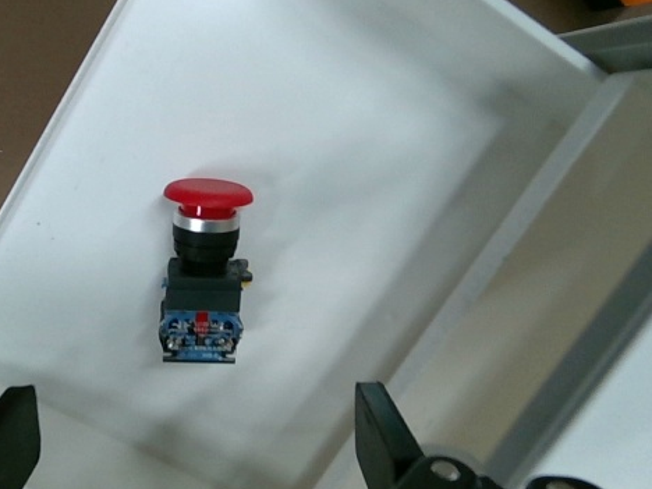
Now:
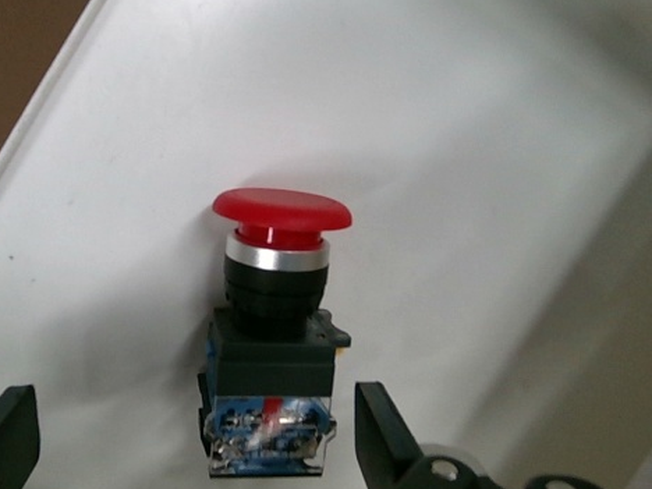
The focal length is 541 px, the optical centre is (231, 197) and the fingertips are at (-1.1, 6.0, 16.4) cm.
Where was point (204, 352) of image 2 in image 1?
[160, 284]
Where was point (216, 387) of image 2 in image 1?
[166, 305]
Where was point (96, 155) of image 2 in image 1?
[92, 156]
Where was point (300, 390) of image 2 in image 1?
[219, 308]
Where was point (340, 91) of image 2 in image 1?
[255, 112]
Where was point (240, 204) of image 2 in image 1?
[179, 190]
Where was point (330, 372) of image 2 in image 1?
[239, 297]
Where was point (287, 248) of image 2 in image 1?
[210, 218]
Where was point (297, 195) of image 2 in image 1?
[220, 183]
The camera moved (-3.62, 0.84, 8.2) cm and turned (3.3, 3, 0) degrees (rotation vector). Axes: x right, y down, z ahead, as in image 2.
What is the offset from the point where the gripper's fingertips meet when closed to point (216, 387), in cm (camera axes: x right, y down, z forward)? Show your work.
Same point in image 1: (166, 305)
Lens distortion: small
Without the rotation = (166, 305) rotated by (-3.3, -3, 0) degrees = (136, 339)
Parallax in x = 136 - 216 = -80 px
Pixels from centre = 136 - 231 = -95 px
Depth = (focal length × move right - pixels from centre × move ahead) / parallax = (541 × (-3.62) - (-95) × 8.2) / (-80) = (-1958.42 - (-779)) / (-80) = -1179.42 / (-80) = 14.7 cm
Right of the camera = (x - centre x) × depth / focal length = (216 - 231) × 14.7 / 541 = -0.4 cm
Down from the camera = (y - centre y) × depth / focal length = (387 - 197) × 14.7 / 541 = 5.2 cm
From the fingertips = (right, down, depth) - fingertips = (-0.4, 5.2, 14.7) - (-1.1, 6.0, 16.4) = (0.7, -0.8, -1.7) cm
Between the fingers? yes
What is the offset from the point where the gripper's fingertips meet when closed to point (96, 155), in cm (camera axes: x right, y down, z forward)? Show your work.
Same point in image 1: (92, 156)
Lens distortion: small
Without the rotation = (92, 156) rotated by (-3.3, -3, 0) degrees = (62, 187)
Parallax in x = 62 - 96 = -34 px
Pixels from centre = 62 - 231 = -169 px
Depth = (focal length × move right - pixels from centre × move ahead) / parallax = (541 × (-3.62) - (-169) × 8.2) / (-34) = (-1958.42 - (-1385.8)) / (-34) = -572.62 / (-34) = 16.8 cm
Right of the camera = (x - centre x) × depth / focal length = (96 - 231) × 16.8 / 541 = -4.2 cm
Down from the camera = (y - centre y) × depth / focal length = (155 - 197) × 16.8 / 541 = -1.3 cm
From the fingertips = (right, down, depth) - fingertips = (-4.2, -1.3, 16.8) - (-1.1, 6.0, 16.4) = (-3.1, -7.3, 0.4) cm
Between the fingers? no
